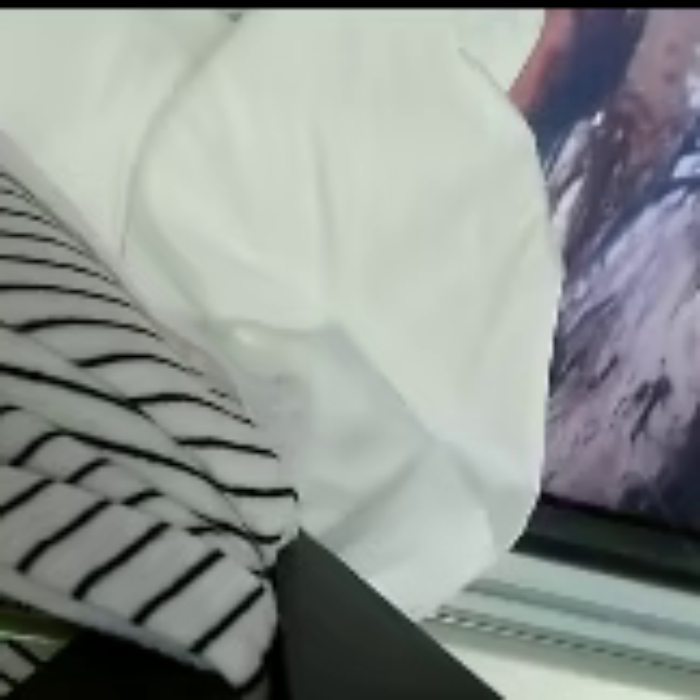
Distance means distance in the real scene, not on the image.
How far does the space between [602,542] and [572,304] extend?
10.2 centimetres

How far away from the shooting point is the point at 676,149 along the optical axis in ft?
1.061

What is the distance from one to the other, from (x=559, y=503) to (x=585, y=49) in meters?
0.160

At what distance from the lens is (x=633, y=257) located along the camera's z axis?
1.102ft

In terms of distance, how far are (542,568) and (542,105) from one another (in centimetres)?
17.6

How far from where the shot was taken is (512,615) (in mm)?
397

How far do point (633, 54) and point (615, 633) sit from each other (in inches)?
8.84

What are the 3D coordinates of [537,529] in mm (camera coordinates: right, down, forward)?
(71, 68, 381)

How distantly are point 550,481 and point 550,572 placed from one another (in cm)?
4.3

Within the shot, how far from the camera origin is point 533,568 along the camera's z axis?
0.389m

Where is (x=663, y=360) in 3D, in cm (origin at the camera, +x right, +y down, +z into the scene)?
(10.7, 0.4, 35.4)

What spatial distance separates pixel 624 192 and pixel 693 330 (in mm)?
57

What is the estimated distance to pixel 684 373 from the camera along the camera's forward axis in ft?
1.171

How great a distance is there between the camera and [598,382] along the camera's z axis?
1.166 feet

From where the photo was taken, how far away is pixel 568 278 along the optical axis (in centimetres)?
33.7

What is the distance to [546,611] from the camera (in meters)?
0.398

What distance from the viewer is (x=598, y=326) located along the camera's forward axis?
0.346 meters

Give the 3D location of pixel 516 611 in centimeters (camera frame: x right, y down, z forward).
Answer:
(6.6, 10.4, 39.6)
